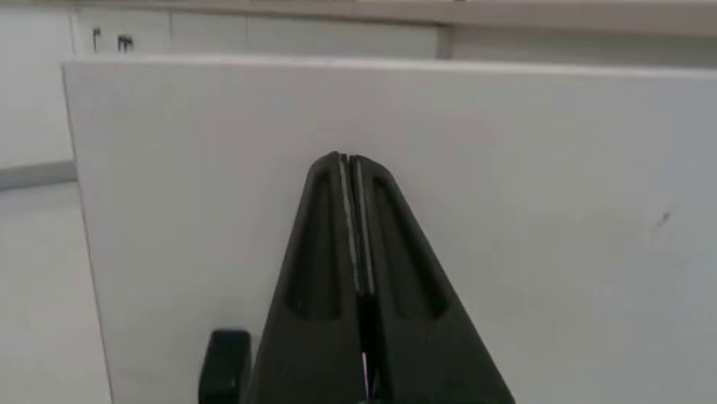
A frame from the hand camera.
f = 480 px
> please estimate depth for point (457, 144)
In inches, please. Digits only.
5.4
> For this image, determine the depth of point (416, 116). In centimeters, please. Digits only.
13.3
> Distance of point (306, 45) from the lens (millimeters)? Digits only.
579
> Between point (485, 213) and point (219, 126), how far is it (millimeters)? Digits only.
82
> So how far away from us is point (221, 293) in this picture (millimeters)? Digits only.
150
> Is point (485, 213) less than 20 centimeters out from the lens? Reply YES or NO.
YES
